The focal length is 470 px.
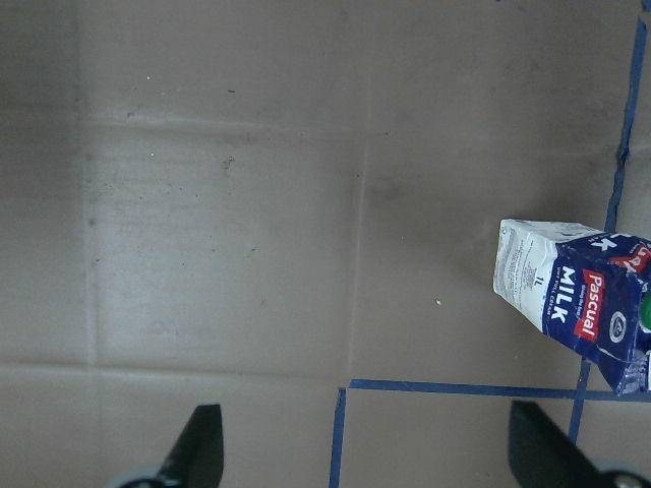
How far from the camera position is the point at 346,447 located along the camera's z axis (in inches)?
18.86

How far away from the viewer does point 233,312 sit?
45.0 cm

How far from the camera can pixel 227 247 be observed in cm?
43.7

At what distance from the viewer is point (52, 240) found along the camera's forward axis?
1.424 feet

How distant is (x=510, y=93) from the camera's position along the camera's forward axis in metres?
0.412

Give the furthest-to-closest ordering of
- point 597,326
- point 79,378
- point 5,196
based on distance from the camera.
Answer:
point 79,378 > point 5,196 > point 597,326

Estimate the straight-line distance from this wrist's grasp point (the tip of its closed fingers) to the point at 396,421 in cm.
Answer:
34.0

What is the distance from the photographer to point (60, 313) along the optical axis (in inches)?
17.65

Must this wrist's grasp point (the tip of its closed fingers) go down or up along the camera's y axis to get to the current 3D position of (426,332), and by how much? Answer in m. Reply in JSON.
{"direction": "down", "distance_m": 0.026}

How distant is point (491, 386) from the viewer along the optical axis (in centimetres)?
46.7

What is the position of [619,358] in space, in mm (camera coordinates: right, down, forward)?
(165, 63, 264)

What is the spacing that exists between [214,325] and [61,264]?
0.152m

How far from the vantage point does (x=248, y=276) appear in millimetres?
443

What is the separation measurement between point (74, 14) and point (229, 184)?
0.189m

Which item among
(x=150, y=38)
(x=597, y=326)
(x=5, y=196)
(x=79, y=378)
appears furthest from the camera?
(x=79, y=378)

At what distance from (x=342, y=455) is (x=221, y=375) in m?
0.149

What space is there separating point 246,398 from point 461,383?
21.3 centimetres

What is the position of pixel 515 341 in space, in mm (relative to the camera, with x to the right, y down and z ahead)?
(183, 93, 458)

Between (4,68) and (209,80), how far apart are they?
17.6 cm

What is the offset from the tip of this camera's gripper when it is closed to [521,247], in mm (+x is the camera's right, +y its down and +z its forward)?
(146, -56, 223)

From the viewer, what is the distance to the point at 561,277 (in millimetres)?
323

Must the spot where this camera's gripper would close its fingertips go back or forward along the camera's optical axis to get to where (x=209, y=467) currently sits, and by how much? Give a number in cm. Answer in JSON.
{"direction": "back", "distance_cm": 2.9}

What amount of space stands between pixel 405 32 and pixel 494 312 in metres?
0.268

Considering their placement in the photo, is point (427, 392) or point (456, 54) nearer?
point (456, 54)

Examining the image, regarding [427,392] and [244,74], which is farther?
[427,392]

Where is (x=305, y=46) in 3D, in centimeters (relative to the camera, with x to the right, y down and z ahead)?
(-1.8, -17.0, 40.2)

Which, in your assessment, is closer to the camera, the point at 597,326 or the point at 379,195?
the point at 597,326
